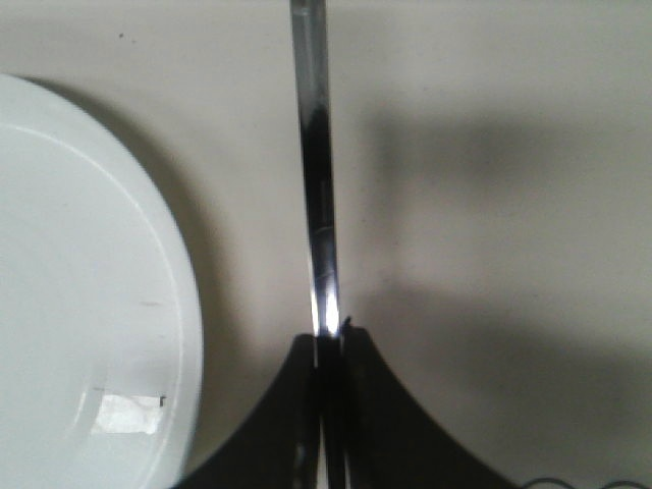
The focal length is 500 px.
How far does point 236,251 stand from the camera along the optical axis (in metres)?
0.164

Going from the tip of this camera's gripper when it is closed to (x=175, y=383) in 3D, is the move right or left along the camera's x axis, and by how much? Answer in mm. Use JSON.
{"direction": "left", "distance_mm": 48}

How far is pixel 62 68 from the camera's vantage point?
0.175 meters

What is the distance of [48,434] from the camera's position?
0.159m

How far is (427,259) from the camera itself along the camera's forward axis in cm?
16.0

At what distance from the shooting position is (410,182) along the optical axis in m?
0.163

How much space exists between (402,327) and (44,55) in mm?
153

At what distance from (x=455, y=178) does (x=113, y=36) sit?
0.418 feet

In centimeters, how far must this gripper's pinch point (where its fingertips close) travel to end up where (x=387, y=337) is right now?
4.4

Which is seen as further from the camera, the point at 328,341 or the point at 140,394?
the point at 140,394

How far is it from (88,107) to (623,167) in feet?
0.581

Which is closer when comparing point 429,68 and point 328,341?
point 328,341

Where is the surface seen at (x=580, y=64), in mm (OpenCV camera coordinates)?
(84, -55, 165)

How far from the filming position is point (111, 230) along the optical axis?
0.165 m

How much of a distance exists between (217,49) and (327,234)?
10.1cm

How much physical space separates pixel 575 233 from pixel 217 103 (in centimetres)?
12.4

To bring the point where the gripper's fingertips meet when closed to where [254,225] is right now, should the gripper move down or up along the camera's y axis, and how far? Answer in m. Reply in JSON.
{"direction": "up", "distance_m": 0.034}

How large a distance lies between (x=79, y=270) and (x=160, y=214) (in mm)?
36

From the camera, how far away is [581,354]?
15.2 cm

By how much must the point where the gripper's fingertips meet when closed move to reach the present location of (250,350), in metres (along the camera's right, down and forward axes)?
(-0.026, 0.006, 0.043)

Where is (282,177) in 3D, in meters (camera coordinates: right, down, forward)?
(-0.013, -0.018, 0.166)

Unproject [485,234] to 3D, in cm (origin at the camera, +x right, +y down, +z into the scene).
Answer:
(5.2, 0.1, 16.0)

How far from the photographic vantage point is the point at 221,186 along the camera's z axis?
167mm

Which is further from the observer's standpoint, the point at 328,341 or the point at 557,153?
the point at 557,153

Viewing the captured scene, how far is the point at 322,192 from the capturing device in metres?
0.100
